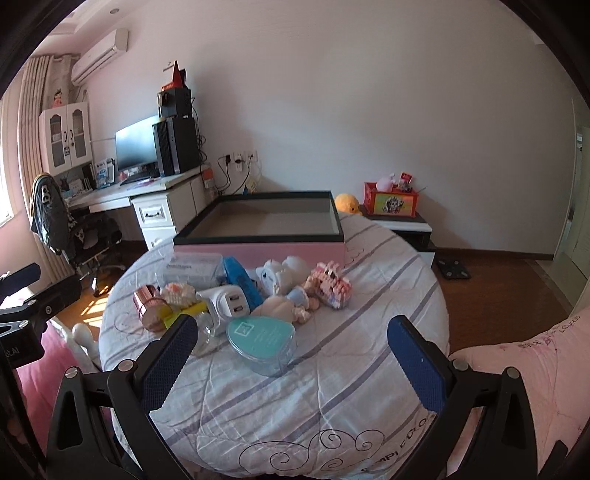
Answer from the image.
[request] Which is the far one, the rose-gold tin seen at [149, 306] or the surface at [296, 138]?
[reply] surface at [296, 138]
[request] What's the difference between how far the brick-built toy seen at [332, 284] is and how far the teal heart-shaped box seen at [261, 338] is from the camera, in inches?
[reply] 2.1
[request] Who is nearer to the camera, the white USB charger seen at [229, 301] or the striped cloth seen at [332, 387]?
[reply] striped cloth
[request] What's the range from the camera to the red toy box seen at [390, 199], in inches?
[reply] 50.0
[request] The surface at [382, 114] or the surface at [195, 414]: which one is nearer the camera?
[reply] surface at [195, 414]
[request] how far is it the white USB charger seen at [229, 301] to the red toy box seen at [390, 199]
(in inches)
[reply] 51.1
